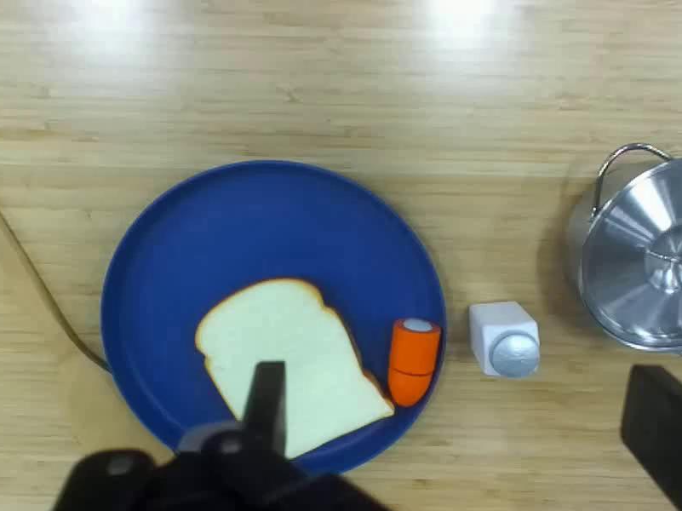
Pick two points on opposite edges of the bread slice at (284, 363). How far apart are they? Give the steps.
True size ≈ 13.2 cm
Edge pixels: (240, 290), (331, 440)
Size in the image = √((331 − 240)² + (440 − 290)²) = 175 px
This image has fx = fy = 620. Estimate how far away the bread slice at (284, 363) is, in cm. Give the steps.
Depth = focal length × true size ÷ size in the image = 620 × 13.2 ÷ 175 = 46.8 cm
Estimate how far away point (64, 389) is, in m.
0.48
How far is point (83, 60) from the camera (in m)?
0.40
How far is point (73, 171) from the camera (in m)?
0.43
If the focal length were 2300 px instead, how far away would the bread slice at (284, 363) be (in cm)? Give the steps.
Depth = focal length × true size ÷ size in the image = 2300 × 13.2 ÷ 175 = 173.5 cm
